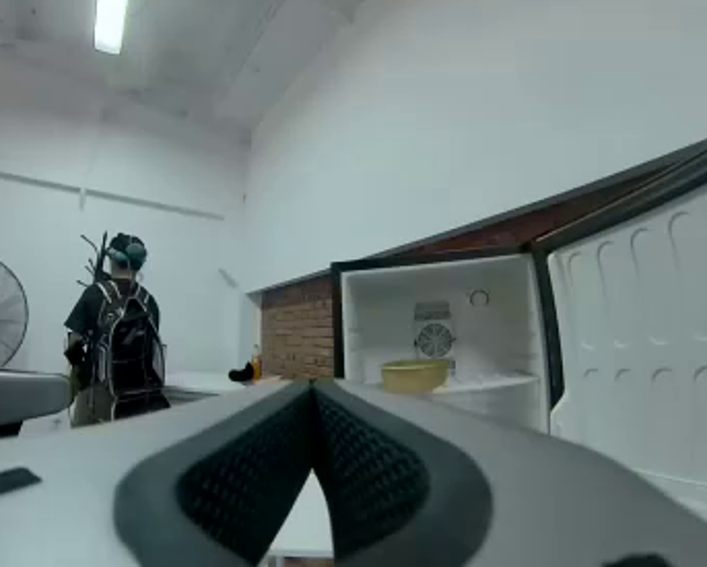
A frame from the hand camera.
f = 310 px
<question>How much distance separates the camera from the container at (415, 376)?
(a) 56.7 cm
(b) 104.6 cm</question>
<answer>(a)</answer>
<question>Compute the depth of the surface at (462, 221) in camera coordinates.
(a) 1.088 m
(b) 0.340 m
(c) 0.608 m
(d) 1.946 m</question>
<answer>(a)</answer>
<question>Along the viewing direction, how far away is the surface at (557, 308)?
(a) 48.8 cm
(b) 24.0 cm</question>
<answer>(a)</answer>
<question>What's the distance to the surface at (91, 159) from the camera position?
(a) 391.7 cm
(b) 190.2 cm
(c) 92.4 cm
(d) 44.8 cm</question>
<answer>(b)</answer>
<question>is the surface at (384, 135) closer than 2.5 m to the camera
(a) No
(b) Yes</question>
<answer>(b)</answer>
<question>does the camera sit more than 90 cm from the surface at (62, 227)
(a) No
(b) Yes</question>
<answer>(b)</answer>
